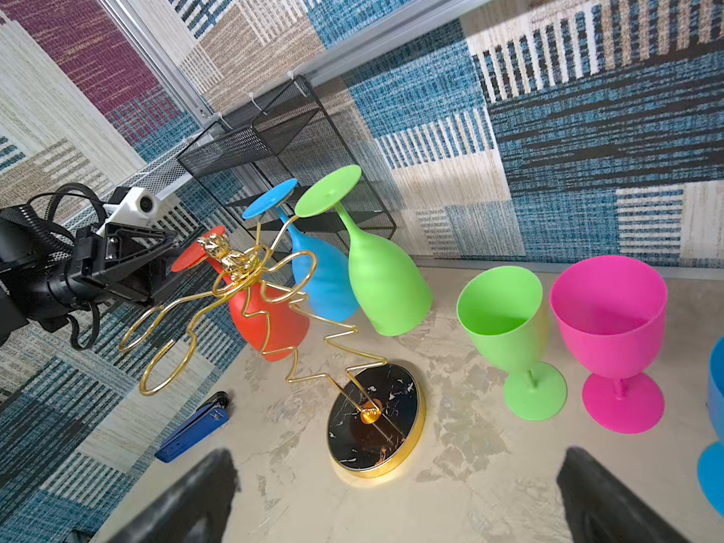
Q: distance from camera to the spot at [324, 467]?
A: The camera is 49.4 cm from the spot at [324, 467].
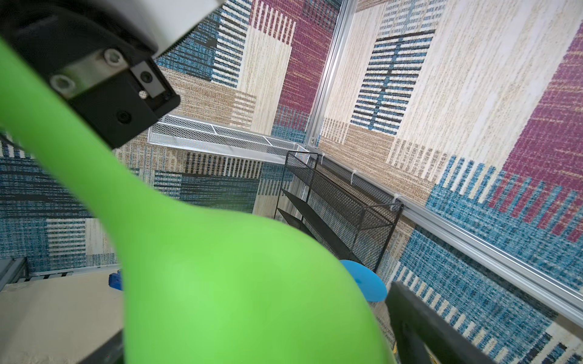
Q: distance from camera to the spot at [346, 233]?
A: The camera is 62.4 cm from the spot at [346, 233].
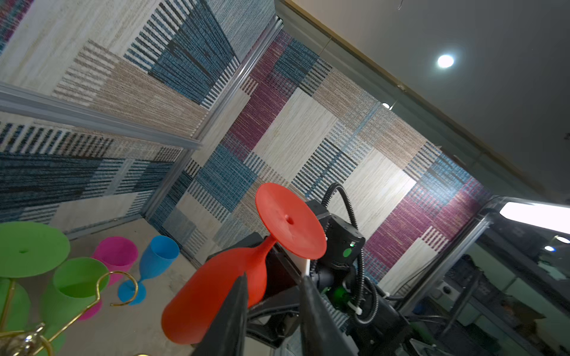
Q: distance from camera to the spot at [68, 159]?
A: The camera is 47.5 cm from the spot at [68, 159].
